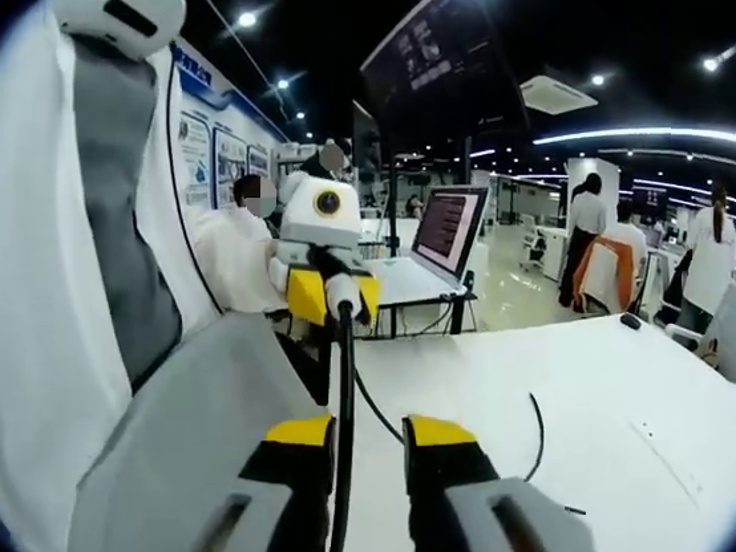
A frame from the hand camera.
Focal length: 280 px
Of the spot at 364,132 and the spot at 563,236, the camera is farther from the spot at 563,236.
The camera is separated from the spot at 509,292 by 10.4 feet.
The range offset of the spot at 573,295 beyond the spot at 384,443 is 6.7 feet.
Between the spot at 590,182 and the spot at 371,163, the lens is nearest to the spot at 371,163.
